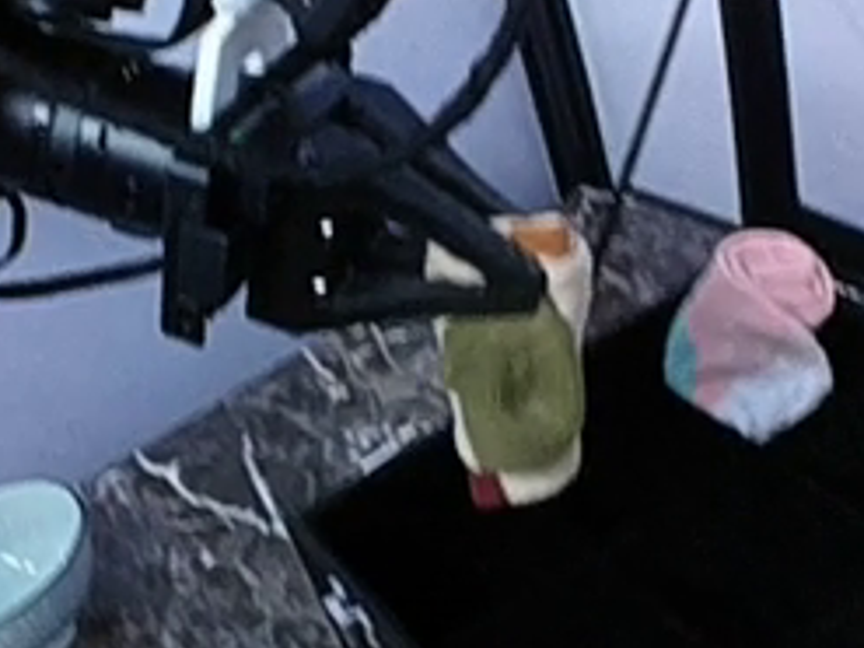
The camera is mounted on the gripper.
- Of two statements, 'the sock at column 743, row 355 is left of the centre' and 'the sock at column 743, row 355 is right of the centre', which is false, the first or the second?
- The first.
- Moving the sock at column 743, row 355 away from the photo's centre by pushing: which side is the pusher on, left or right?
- Left.
